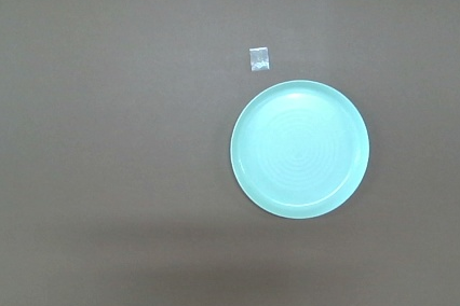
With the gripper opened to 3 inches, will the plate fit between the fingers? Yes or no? No
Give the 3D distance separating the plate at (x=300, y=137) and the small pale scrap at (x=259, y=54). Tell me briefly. About 4.9 inches, straight-line.
